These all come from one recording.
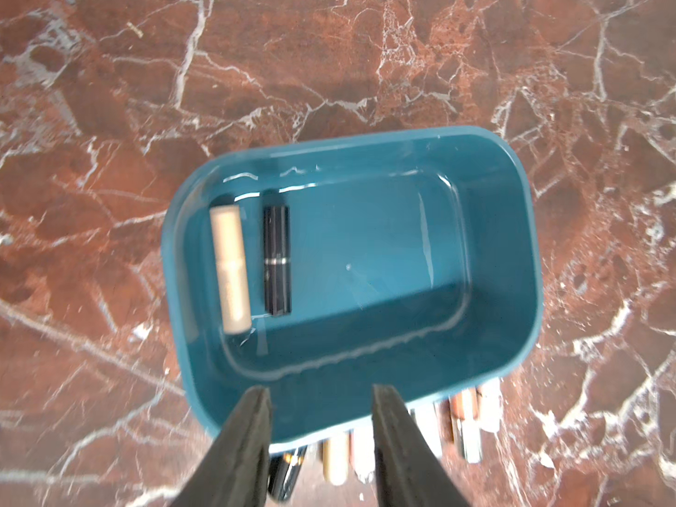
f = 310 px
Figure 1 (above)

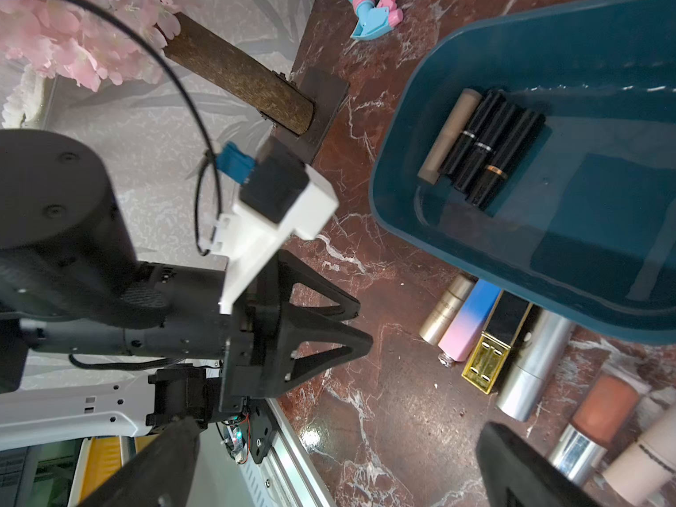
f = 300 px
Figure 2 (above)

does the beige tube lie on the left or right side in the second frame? Right
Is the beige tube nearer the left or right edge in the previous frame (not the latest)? Left
